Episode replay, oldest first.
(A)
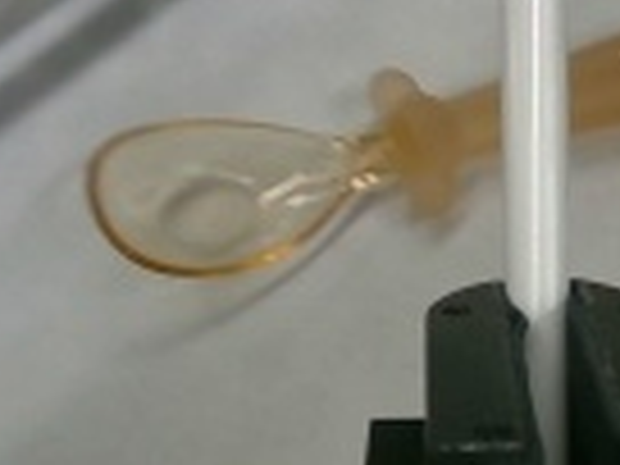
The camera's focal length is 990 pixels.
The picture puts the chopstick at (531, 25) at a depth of 9.9 centimeters.
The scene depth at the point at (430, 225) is 17.3 centimeters.
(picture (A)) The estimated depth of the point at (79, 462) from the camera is 15.6 centimeters.
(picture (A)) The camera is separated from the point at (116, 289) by 16.8 centimeters.
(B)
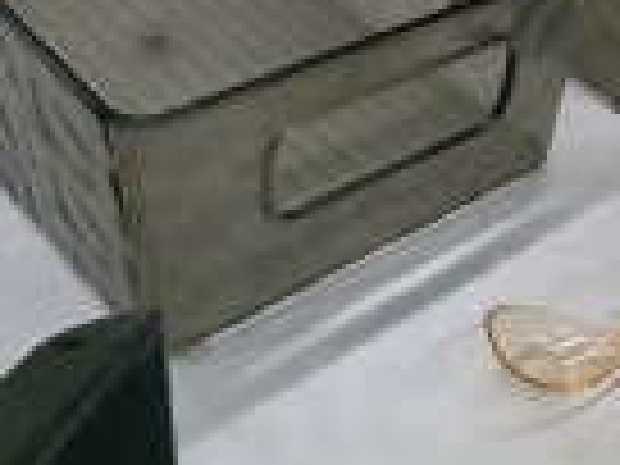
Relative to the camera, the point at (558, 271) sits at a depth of 29.0 centimeters.
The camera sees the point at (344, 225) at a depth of 27.3 centimeters.
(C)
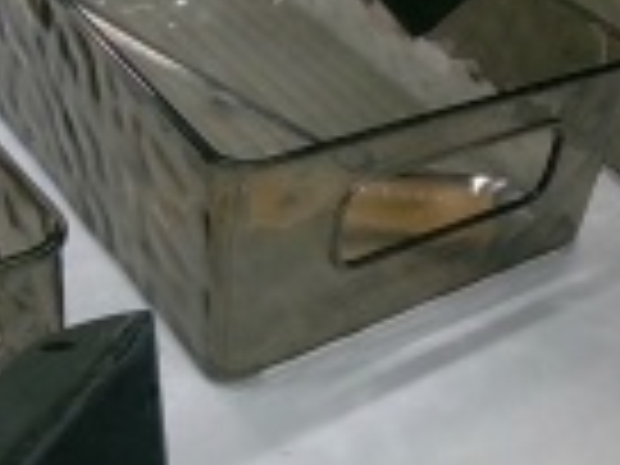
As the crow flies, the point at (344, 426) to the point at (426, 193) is 7.2 centimeters.
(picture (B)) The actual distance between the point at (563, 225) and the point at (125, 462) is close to 24.0 centimeters.
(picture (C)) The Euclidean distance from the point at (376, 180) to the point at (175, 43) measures 19.1 centimeters.
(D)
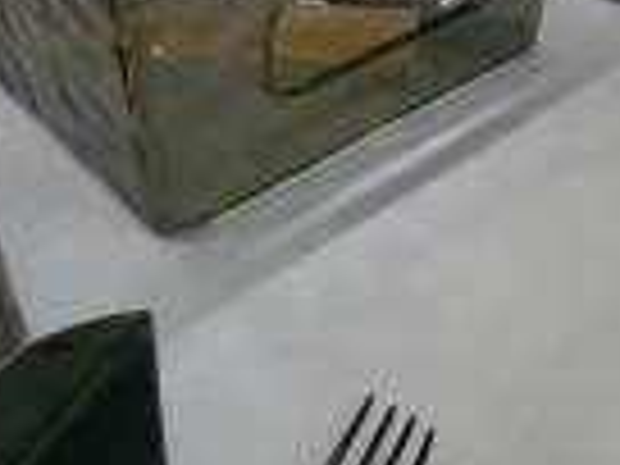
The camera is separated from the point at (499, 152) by 29.7 centimeters.
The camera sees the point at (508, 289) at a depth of 25.9 centimeters.
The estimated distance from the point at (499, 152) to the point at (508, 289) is 5.5 centimeters.
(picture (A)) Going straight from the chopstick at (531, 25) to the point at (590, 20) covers 9.9 centimeters.
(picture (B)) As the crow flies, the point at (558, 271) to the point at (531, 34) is 7.0 centimeters.
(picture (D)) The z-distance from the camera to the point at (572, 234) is 27.3 centimeters.
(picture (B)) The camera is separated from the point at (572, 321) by 27.5 centimeters.
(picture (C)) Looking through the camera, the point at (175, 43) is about 42.9 centimeters away.
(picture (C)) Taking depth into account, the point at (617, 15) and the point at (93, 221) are 20.0 centimeters apart.
